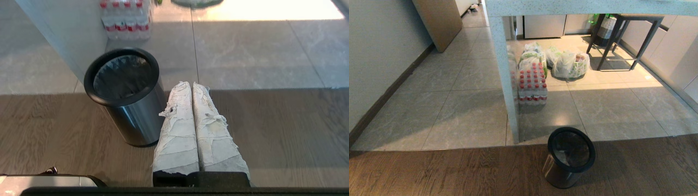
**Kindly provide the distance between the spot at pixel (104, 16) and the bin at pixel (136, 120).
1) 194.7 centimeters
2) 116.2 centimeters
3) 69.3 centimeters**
3

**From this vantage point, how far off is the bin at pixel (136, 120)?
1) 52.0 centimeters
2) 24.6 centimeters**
1

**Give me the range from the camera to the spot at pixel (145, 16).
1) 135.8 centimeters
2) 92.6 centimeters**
2

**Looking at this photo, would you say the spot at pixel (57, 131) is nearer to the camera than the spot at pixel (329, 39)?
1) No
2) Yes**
2

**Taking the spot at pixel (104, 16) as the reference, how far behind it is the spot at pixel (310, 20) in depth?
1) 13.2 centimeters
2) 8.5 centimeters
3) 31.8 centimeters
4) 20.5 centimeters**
4

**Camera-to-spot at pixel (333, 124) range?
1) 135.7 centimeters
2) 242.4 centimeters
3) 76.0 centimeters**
3

